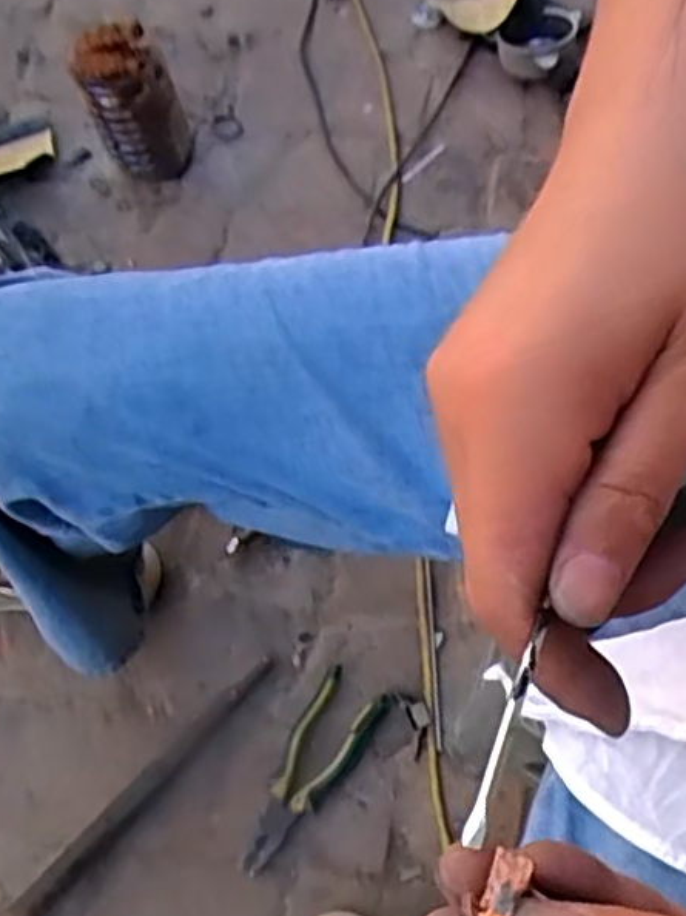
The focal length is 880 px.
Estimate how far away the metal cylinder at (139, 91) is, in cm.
97.7
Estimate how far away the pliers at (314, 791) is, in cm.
81.8
